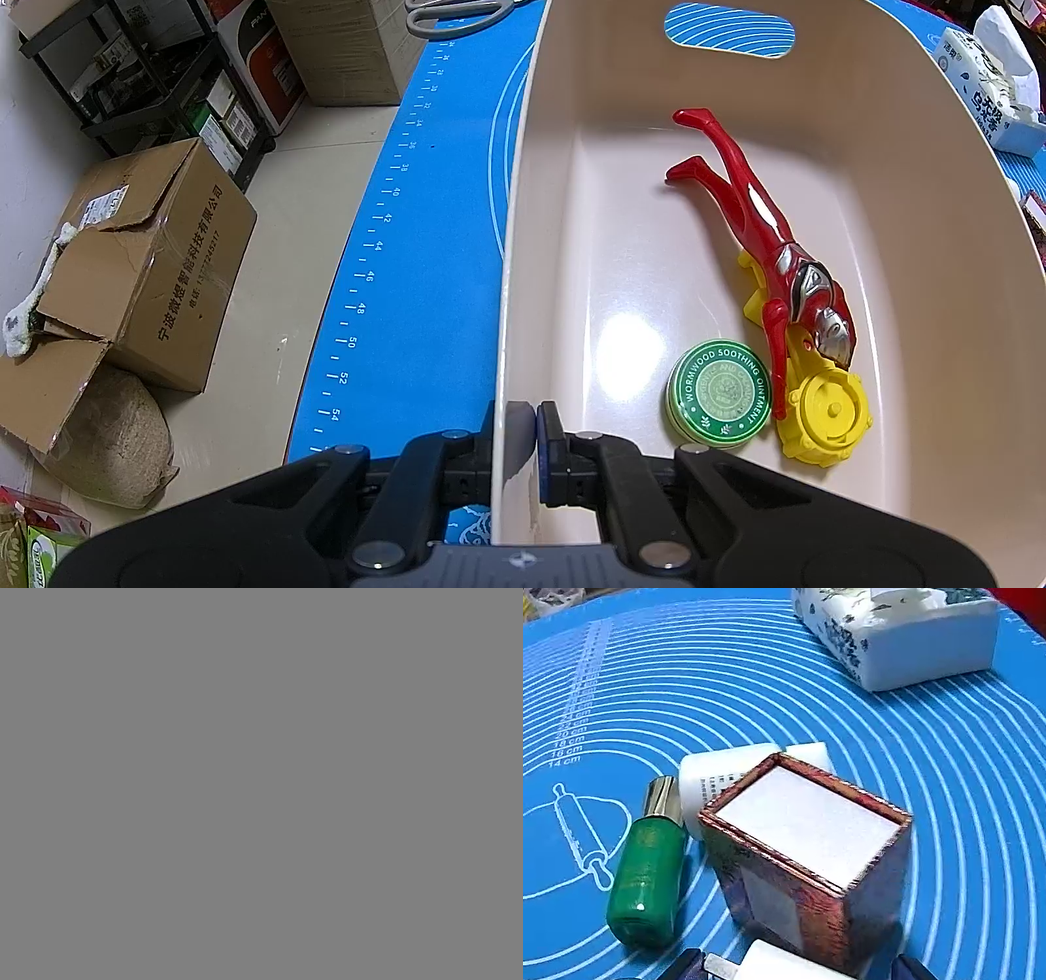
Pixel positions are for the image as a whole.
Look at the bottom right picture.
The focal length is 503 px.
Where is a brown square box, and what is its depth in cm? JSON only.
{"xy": [812, 848], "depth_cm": 14.1}
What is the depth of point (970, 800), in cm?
22.4
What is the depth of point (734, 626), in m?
0.359
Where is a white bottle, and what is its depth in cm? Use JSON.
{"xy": [715, 774], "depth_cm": 19.6}
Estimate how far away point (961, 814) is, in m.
0.219
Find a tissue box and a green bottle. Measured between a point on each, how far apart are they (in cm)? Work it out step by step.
Tissue box: pixel (892, 628), depth ≈ 25.1 cm
Green bottle: pixel (645, 875), depth ≈ 18.6 cm
Difference in the image plane ≈ 17.1 cm
Depth difference = 25.1 - 18.6 = 6.5 cm
Distance = √(difference in the image plane² + depth difference²) = √(17.1² + 6.5²) = 18.3 cm
